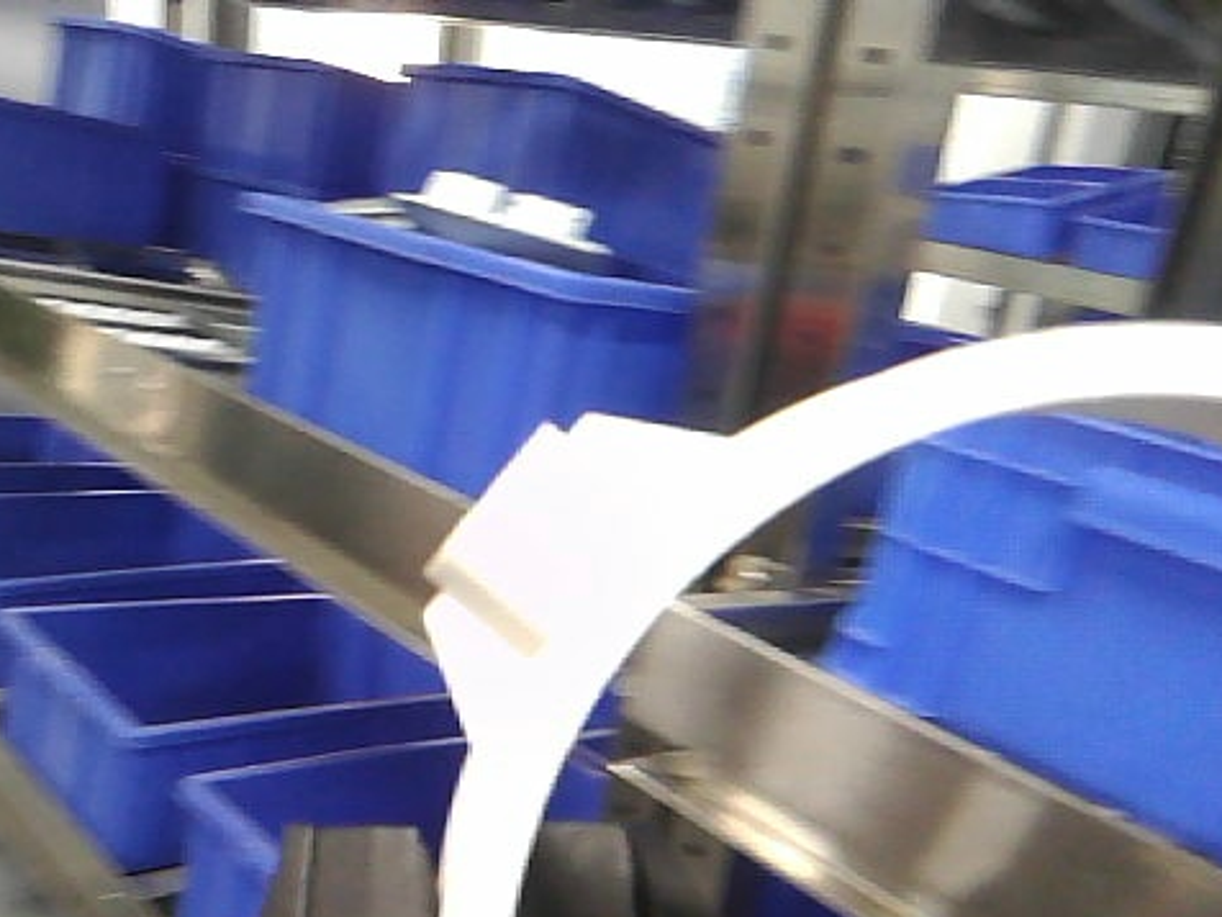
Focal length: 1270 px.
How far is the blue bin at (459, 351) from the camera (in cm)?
85.0
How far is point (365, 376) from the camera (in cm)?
89.8
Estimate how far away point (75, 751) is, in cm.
132.0
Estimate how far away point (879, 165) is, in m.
0.725
